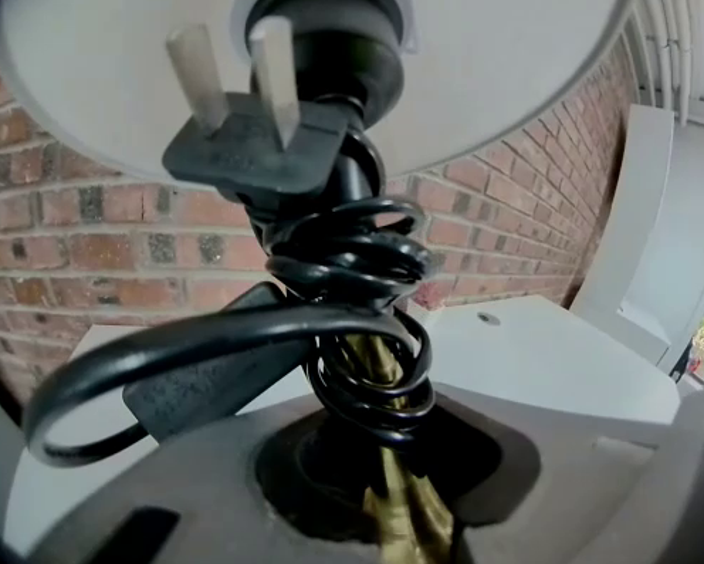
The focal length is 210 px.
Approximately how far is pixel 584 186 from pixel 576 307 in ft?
2.343

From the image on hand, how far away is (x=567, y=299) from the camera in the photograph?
930 mm

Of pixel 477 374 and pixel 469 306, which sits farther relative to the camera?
pixel 469 306

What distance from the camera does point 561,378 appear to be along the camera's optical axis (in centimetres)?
26.3

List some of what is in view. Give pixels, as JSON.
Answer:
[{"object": "coiled black cord", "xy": [352, 333]}, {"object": "brass stem", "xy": [391, 495]}]

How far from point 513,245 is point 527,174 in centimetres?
18.8

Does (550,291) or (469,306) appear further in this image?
(550,291)

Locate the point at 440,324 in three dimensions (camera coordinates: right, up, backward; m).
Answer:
(0.171, -0.085, -0.389)

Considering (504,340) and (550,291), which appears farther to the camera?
(550,291)

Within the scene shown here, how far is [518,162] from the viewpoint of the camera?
0.348 m

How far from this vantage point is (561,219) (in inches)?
20.24

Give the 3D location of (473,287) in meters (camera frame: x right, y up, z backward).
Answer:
(0.296, -0.015, -0.470)

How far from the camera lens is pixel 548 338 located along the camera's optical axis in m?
0.379

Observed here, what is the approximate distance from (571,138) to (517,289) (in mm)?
533

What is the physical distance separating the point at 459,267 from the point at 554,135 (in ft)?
1.568

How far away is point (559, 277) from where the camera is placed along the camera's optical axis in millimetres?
721

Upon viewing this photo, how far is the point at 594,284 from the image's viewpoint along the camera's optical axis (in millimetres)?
710

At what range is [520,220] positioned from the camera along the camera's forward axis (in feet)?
1.416
